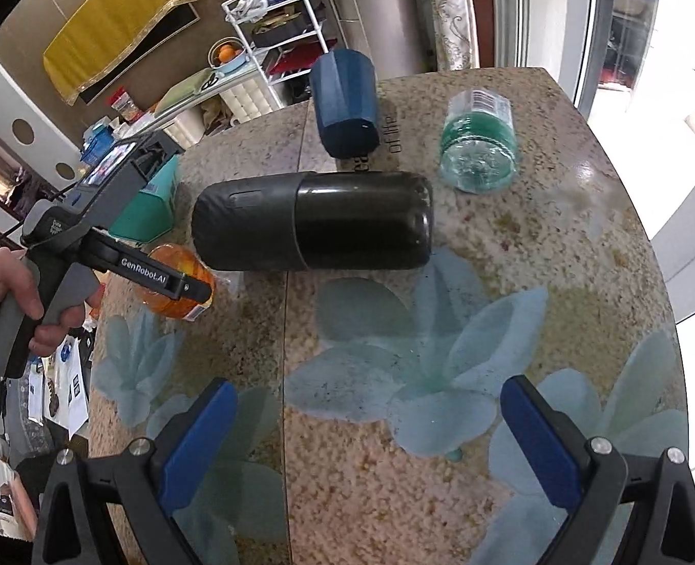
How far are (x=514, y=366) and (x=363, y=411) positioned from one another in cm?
10.9

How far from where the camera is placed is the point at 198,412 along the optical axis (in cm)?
8.6

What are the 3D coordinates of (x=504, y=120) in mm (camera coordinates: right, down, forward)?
(120, -128, 199)

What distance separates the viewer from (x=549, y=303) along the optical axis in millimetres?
193

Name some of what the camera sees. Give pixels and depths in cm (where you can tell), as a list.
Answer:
- orange cup [184, 268]
- dark blue cup [345, 104]: 25.7 cm
- black cup [312, 219]: 19.6 cm
- clear green cup [478, 145]

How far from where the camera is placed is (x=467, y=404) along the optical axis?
18.7 centimetres

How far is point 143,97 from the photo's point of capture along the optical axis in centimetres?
149.4

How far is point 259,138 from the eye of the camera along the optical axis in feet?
1.208

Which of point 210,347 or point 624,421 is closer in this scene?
point 624,421

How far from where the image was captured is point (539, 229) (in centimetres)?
21.6

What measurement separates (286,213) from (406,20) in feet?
4.320

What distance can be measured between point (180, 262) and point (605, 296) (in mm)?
348

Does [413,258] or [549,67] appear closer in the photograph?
[413,258]

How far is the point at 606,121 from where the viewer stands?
100.6 centimetres

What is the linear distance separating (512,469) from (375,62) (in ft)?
4.792

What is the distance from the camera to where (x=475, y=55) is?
0.951m

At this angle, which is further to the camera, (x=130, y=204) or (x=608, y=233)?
(x=130, y=204)

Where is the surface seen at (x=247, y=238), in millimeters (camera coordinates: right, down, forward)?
(-70, -31, 210)
